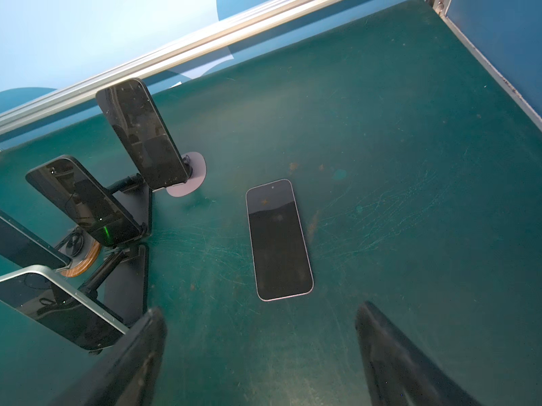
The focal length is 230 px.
Q: Can you tell how far the point at (37, 184) is from the camera? Report lengths in cm. Reply in plain English.
A: The point at (37, 184) is at a depth of 27.1 centimetres.
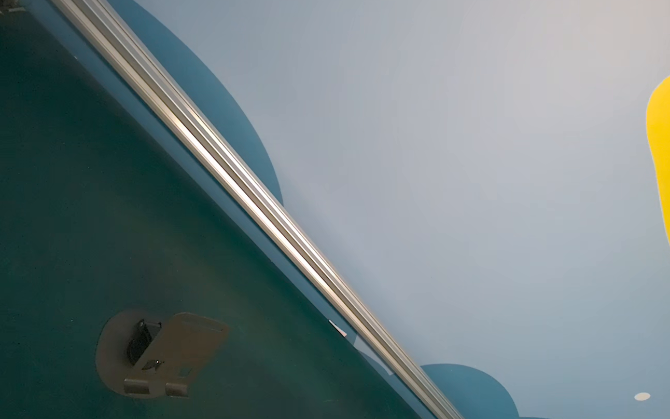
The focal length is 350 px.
Q: Can you tell how far the point at (310, 375) is from the camera? Report lengths in cm. Reply in plain English.
A: The point at (310, 375) is at a depth of 50.0 centimetres.
